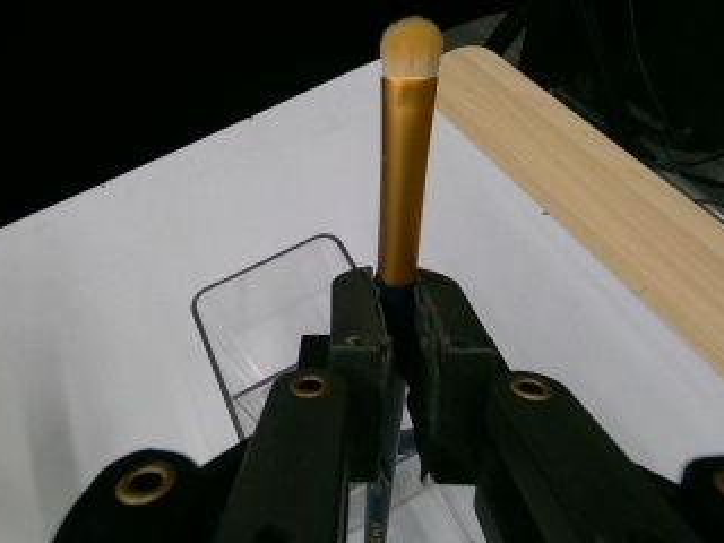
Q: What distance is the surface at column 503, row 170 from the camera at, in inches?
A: Looks like 13.3 inches.
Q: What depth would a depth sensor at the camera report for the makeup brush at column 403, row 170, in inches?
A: I'd estimate 3.2 inches.
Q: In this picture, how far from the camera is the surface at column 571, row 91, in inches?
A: 51.3 inches.
